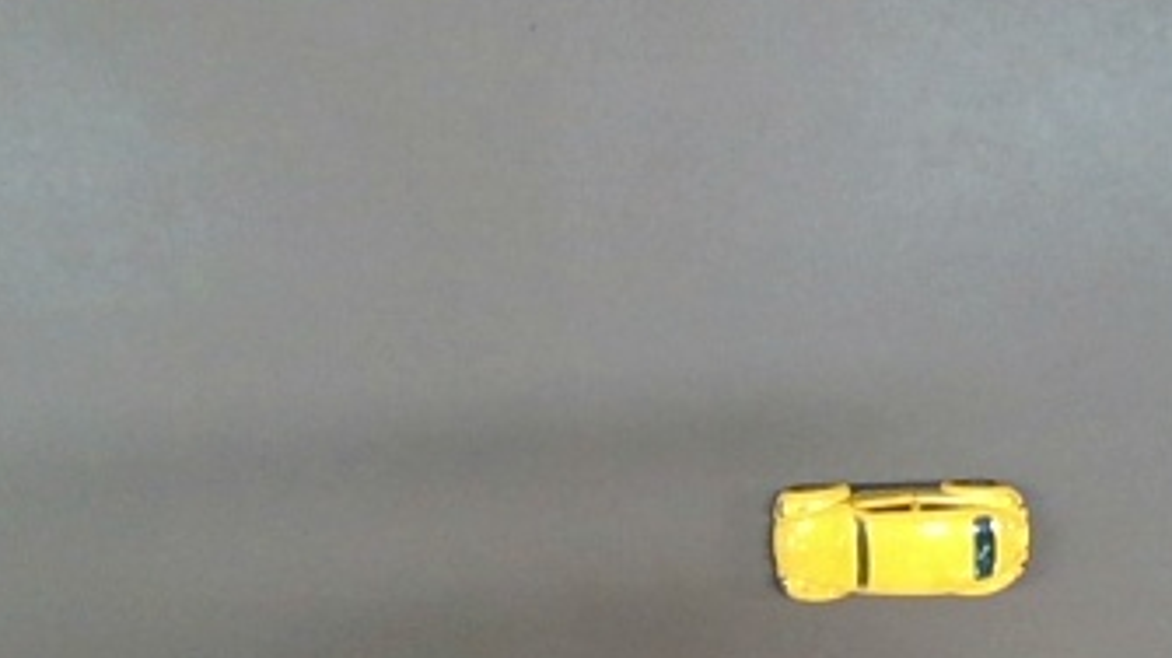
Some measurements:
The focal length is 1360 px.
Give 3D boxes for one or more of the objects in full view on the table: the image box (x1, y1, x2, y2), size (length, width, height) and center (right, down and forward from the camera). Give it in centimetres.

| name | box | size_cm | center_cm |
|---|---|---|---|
| yellow toy car | [773, 480, 1032, 602] | [10.5, 4.7, 2.8] | [13.2, 8.7, 55.4] |

